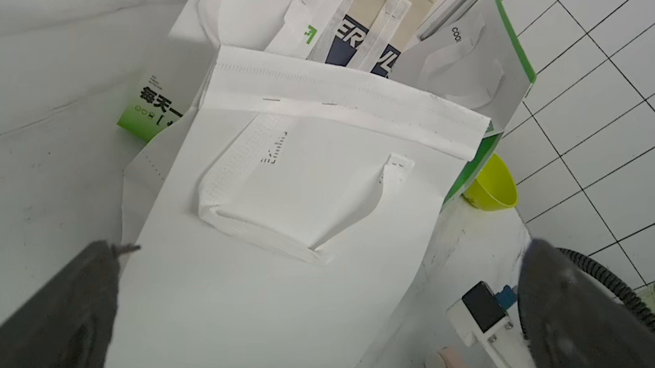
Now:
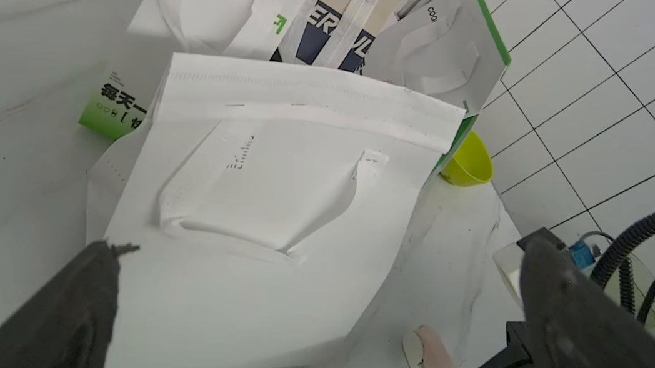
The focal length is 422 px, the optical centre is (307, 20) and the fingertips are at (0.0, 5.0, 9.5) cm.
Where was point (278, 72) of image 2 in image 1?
[312, 70]
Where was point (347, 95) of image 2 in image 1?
[376, 98]
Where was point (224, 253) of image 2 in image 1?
[255, 247]
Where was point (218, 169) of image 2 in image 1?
[253, 161]
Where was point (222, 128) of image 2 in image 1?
[259, 121]
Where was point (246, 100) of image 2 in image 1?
[282, 96]
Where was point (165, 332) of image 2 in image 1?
[197, 325]
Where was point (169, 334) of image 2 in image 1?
[200, 328]
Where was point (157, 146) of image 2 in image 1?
[200, 134]
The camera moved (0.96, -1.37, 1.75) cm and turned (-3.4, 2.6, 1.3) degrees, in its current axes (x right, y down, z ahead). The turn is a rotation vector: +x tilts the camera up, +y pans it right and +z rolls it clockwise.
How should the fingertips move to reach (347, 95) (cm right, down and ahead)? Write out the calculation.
Match in image 1: (376, 98)
Lens distortion: small
Corrected for the turn = (376, 98) rotated by (3.4, -2.6, -1.3) degrees = (357, 71)
Parallax in y = 71 - 95 = -24 px
Pixels from centre = 71 - 20 = 51 px
Depth = (focal length · move down - pixels from centre · move ahead) / parallax = (422 · (-1.37) - 51 · 1.75) / (-24) = (-578.14 - 89.25) / (-24) = -667.39 / (-24) = 27.8 cm
Right of the camera ≈ 2.6 cm
Down from the camera ≈ 4.6 cm
From the fingertips = (right, down, depth) - fingertips = (2.6, 4.6, 27.8) - (0.0, 5.0, 9.5) = (2.6, -0.4, 18.3) cm
Would the fingertips close on that exact spot? no
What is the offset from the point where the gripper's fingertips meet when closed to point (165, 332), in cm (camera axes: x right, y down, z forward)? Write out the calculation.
Match in image 1: (197, 325)
Lens distortion: small
Corrected for the turn = (197, 325) rotated by (3.4, -2.6, -1.3) degrees = (188, 294)
Parallax in y = 294 - 332 = -38 px
Pixels from centre = 294 - 20 = 274 px
Depth = (focal length · move down - pixels from centre · move ahead) / parallax = (422 · (-1.37) - 274 · 1.75) / (-38) = (-578.14 - 479.5) / (-38) = -1057.64 / (-38) = 27.8 cm
Right of the camera ≈ -9.5 cm
Down from the camera ≈ 19.2 cm
From the fingertips = (right, down, depth) - fingertips = (-9.5, 19.2, 27.8) - (0.0, 5.0, 9.5) = (-9.5, 14.2, 18.3) cm
Would the fingertips close on that exact spot? no
